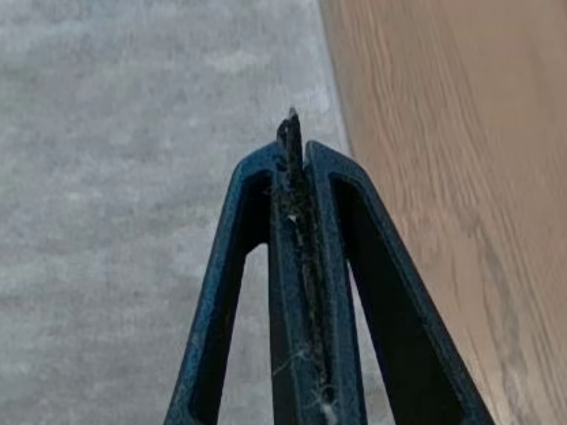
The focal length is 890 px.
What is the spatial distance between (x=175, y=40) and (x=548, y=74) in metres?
0.407

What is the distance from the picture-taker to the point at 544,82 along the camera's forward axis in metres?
0.954

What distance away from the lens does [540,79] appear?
3.135 ft

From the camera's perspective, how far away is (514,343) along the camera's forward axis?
0.796 meters

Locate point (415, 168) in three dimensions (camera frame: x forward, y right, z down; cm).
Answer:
(89.3, 12.9, -4.5)

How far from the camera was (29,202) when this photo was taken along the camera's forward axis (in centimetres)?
85.8

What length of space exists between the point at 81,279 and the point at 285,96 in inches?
11.02

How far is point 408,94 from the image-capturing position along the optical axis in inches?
37.11

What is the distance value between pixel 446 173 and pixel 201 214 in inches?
9.83

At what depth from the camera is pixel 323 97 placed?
3.059ft

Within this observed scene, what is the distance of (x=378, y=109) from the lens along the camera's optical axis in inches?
36.65

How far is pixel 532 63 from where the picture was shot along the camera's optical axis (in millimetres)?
967

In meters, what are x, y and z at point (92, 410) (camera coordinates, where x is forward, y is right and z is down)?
(0.746, -0.168, 0.172)

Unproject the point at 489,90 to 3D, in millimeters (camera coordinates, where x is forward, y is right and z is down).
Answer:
(946, 215, -130)

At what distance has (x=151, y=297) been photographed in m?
0.806

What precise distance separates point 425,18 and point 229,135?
0.904 ft
